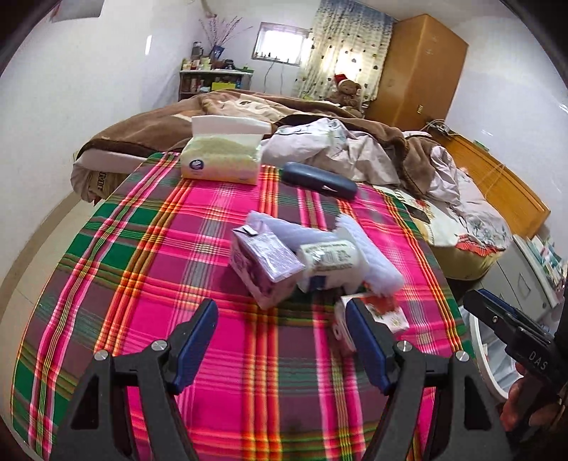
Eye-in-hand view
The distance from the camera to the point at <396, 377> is 0.060m.
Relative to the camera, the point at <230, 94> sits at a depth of 1.304m.
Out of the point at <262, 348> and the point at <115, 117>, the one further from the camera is the point at <115, 117>.
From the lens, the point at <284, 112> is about 1.113m away.
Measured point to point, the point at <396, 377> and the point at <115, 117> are 1.797m apart.
